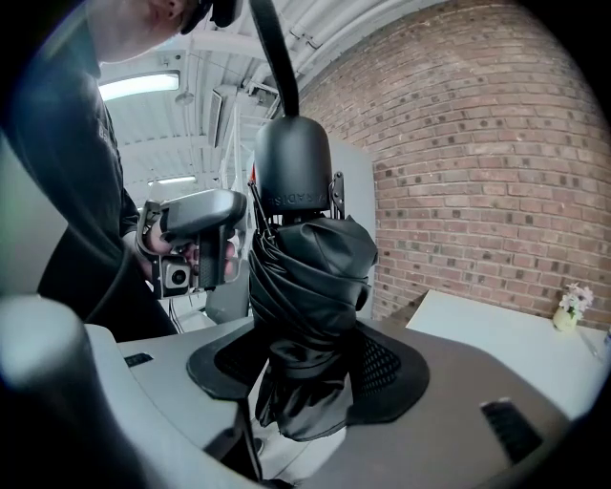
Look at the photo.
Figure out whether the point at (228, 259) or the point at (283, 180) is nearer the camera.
The point at (283, 180).
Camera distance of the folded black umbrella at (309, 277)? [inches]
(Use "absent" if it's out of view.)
2.9 in.
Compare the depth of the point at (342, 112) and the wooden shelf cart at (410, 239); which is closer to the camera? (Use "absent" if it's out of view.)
absent
